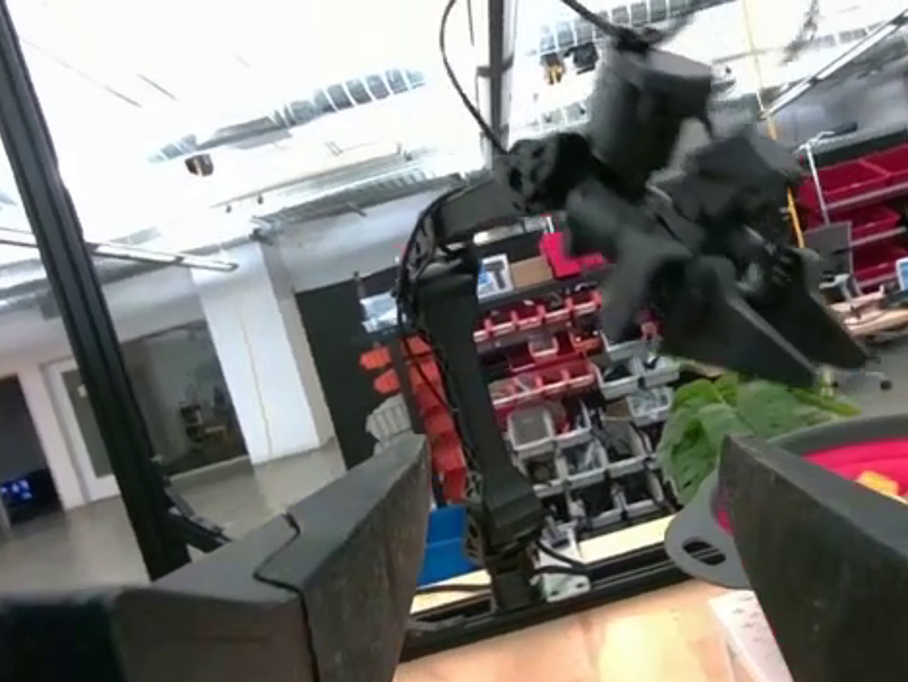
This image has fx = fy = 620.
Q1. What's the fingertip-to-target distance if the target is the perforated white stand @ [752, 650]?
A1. 0.299 meters

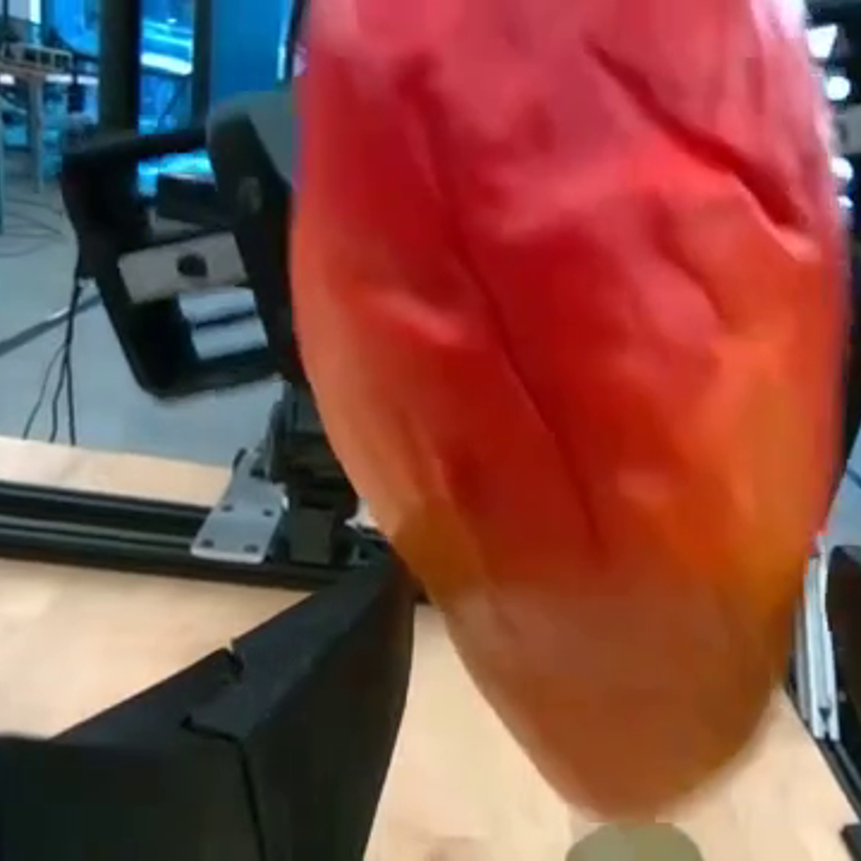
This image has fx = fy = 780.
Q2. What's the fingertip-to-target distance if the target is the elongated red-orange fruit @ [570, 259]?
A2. 0.056 meters

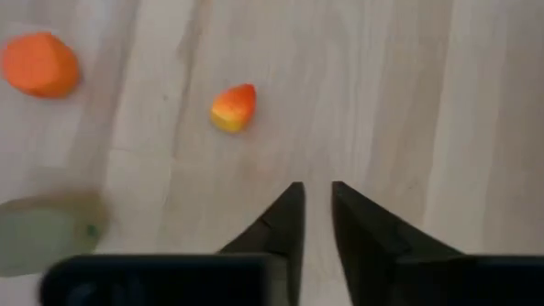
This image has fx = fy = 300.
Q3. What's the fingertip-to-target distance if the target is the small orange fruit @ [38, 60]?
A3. 0.197 meters

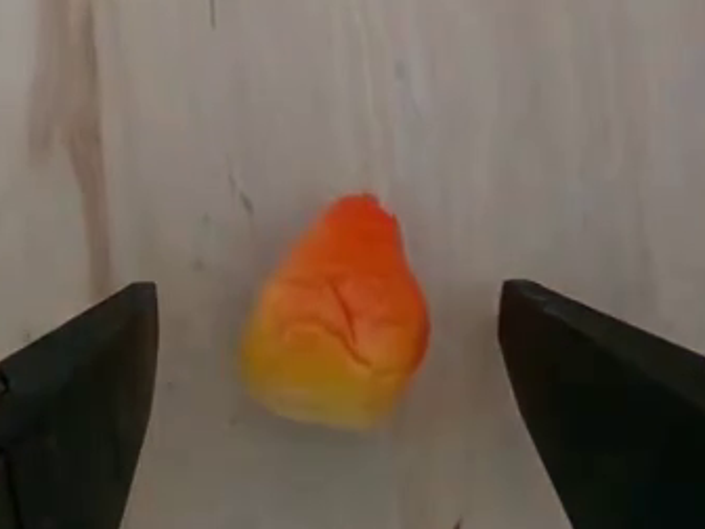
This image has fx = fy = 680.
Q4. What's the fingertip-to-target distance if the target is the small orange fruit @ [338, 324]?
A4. 0.018 meters

